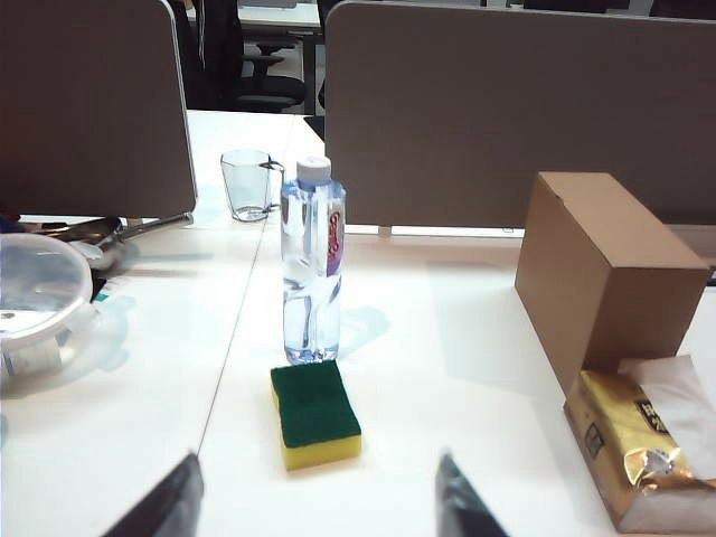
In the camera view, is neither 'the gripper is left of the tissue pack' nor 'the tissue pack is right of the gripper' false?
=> yes
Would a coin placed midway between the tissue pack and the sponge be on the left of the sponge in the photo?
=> no
